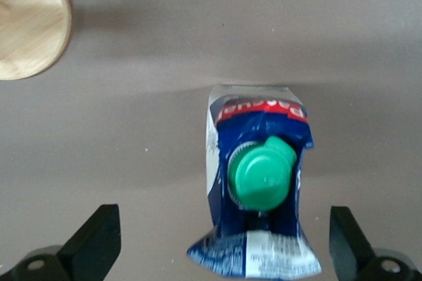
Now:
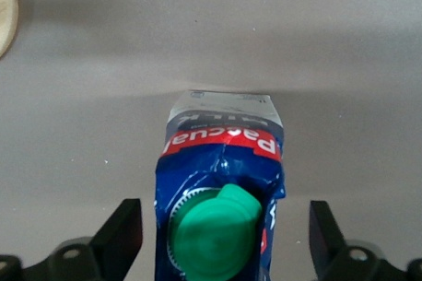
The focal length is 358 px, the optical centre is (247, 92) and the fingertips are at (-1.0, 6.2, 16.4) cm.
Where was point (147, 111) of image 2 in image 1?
[182, 104]
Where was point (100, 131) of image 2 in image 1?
[141, 122]
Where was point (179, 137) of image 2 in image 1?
[228, 108]
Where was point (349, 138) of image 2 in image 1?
[359, 124]
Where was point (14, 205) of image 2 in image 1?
[67, 191]
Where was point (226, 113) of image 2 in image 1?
[259, 95]
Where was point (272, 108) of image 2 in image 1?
[292, 95]
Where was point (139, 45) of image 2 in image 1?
[174, 47]
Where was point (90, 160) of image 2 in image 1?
[132, 149]
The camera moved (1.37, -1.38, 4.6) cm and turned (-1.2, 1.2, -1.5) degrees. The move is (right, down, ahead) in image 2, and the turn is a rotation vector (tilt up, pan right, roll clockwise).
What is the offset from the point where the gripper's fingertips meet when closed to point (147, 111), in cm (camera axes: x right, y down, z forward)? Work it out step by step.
In image 1: (182, 104)
Lens distortion: small
Without the rotation = (182, 104) rotated by (1.2, -1.2, 1.5) degrees = (174, 95)
Shift in x = 174 - 147 = 27 px
Pixels from centre = 174 - 247 = -73 px
Depth = (focal length × move right - pixels from centre × move ahead) / shift = (358 × 1.37 - (-73) × 4.6) / 27 = (490.46 - (-335.8)) / 27 = 826.26 / 27 = 30.6 cm
Right of the camera = (x - centre x) × depth / focal length = (147 - 247) × 30.6 / 358 = -8.5 cm
Down from the camera = (y - centre y) × depth / focal length = (111 - 92) × 30.6 / 358 = 1.6 cm
Offset = (right, down, depth) - fingertips = (-8.5, 1.6, 30.6) - (-1.0, 6.2, 16.4) = (-7.5, -4.6, 14.2) cm
Would the fingertips close on that exact spot? no
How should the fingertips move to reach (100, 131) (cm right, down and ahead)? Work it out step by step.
In image 1: (141, 122)
Lens distortion: small
Without the rotation = (141, 122) rotated by (1.2, -1.2, 1.5) degrees = (132, 112)
Shift in x = 132 - 100 = 32 px
Pixels from centre = 132 - 247 = -115 px
Depth = (focal length × move right - pixels from centre × move ahead) / shift = (358 × 1.37 - (-115) × 4.6) / 32 = (490.46 - (-529)) / 32 = 1019.46 / 32 = 31.9 cm
Right of the camera = (x - centre x) × depth / focal length = (100 - 247) × 31.9 / 358 = -13.1 cm
Down from the camera = (y - centre y) × depth / focal length = (131 - 92) × 31.9 / 358 = 3.5 cm
Offset = (right, down, depth) - fingertips = (-13.1, 3.5, 31.9) - (-1.0, 6.2, 16.4) = (-12.1, -2.7, 15.5) cm
Would the fingertips close on that exact spot? no
